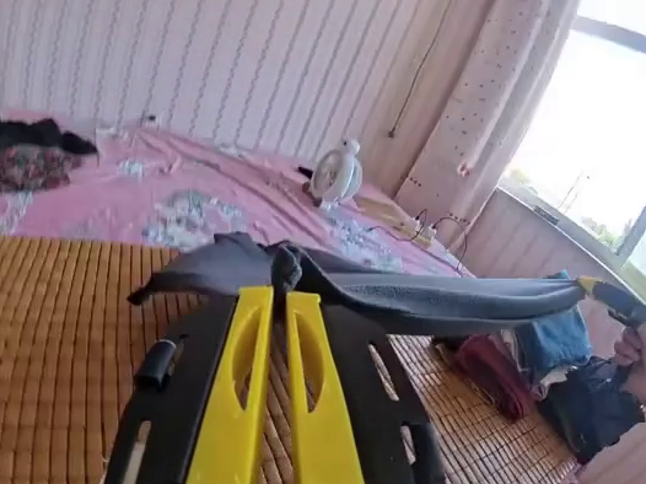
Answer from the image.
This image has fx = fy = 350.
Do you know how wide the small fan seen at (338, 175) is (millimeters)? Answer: 300 millimeters
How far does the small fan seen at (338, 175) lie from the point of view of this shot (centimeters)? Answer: 164.2 centimeters
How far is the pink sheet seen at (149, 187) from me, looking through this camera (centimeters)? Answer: 129.0 centimeters
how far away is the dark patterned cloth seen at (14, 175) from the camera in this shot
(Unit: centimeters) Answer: 94.2 centimeters
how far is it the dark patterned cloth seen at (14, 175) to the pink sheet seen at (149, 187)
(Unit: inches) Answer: 20.8 inches
